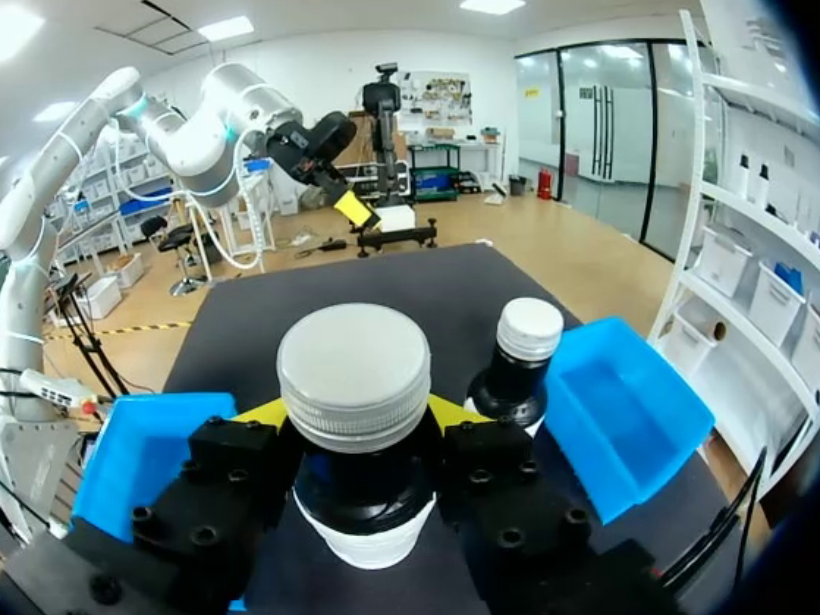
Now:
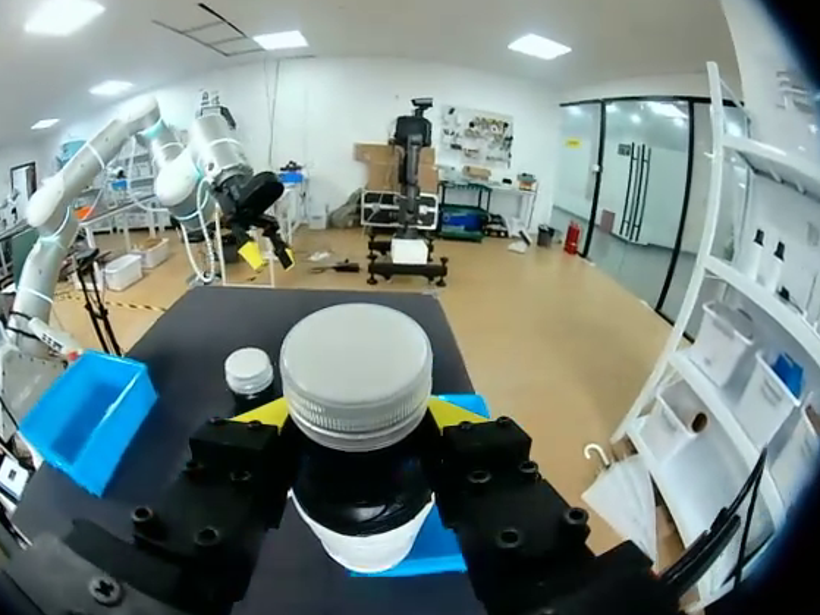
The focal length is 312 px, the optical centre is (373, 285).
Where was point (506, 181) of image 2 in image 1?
[471, 137]
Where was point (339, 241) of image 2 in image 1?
[317, 222]
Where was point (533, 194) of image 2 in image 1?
[499, 146]
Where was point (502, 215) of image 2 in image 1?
[471, 171]
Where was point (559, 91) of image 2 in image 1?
[512, 44]
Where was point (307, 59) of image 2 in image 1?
[254, 45]
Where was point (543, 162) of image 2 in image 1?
[504, 114]
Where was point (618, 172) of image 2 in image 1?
[582, 115]
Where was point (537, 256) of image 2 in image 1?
[513, 205]
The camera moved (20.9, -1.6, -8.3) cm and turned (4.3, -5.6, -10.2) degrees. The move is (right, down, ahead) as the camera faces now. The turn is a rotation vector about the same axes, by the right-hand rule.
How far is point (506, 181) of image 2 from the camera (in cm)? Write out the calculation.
Match in image 1: (471, 137)
Lens distortion: too large to triangulate
Estimated depth ~ 416.4 cm
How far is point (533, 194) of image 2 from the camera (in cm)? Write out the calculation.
Match in image 1: (499, 146)
Lens distortion: too large to triangulate
Estimated depth ~ 410.9 cm
